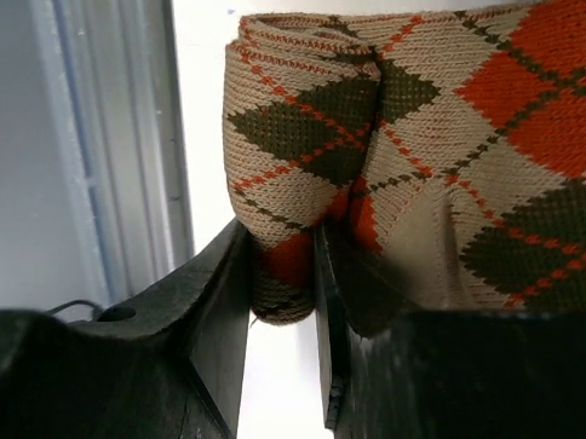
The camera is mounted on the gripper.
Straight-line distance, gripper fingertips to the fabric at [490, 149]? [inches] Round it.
3
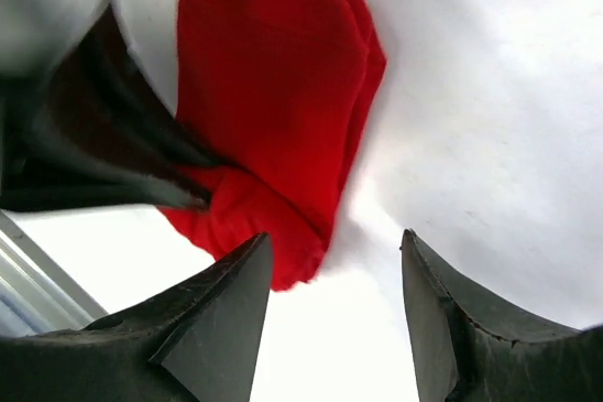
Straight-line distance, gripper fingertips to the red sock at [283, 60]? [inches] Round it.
3
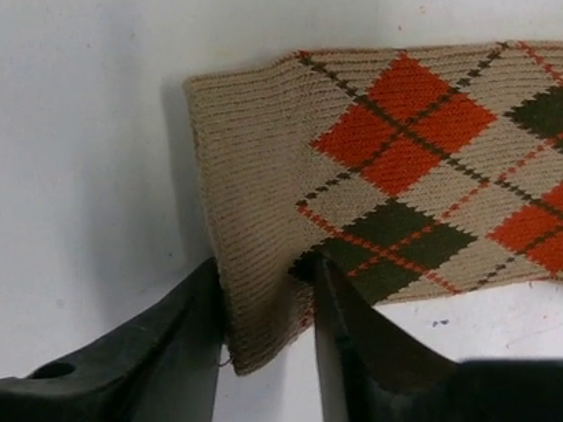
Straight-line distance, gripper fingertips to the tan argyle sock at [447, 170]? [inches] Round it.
2
